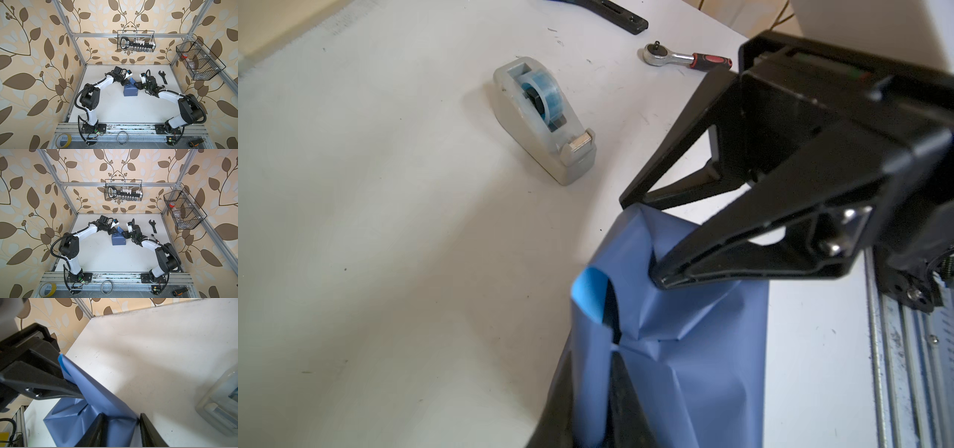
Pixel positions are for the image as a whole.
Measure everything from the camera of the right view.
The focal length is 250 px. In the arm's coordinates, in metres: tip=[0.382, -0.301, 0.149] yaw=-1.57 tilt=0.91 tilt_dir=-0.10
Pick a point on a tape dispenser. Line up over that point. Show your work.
Tape dispenser: at (540, 121)
Spot straight below the gripper: (593, 368)
Offset right in the picture ≈ -0.041 m
Offset up in the picture ≈ 0.193 m
Picture right, in the arm's axes = (cos(yaw), sin(yaw)) = (cos(-1.57), sin(-1.57)) = (0.001, -1.000)
Picture up, in the arm's axes = (-sin(yaw), cos(yaw)) = (1.000, 0.001)
Move = offset right * picture right + offset up * picture up = -0.041 * (0.001, -1.000) + 0.193 * (1.000, 0.001) = (0.193, 0.041) m
Target = tip + move = (0.382, -0.301) + (0.193, 0.041) = (0.575, -0.260) m
Distance to move = sqrt(0.193^2 + 0.041^2) = 0.197 m
Already lined up (within 0.02 m)? 0.197 >= 0.02, so no
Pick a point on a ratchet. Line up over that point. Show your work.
Ratchet: at (683, 58)
Spot straight below the gripper: (593, 368)
Offset right in the picture ≈ 0.151 m
Offset up in the picture ≈ 0.372 m
Picture right, in the arm's axes = (cos(yaw), sin(yaw)) = (cos(-1.57), sin(-1.57)) = (0.001, -1.000)
Picture up, in the arm's axes = (-sin(yaw), cos(yaw)) = (1.000, 0.001)
Move = offset right * picture right + offset up * picture up = 0.151 * (0.001, -1.000) + 0.372 * (1.000, 0.001) = (0.372, -0.151) m
Target = tip + move = (0.382, -0.301) + (0.372, -0.151) = (0.754, -0.452) m
Distance to move = sqrt(0.372^2 + (-0.151)^2) = 0.401 m
Already lined up (within 0.02 m)? 0.401 >= 0.02, so no
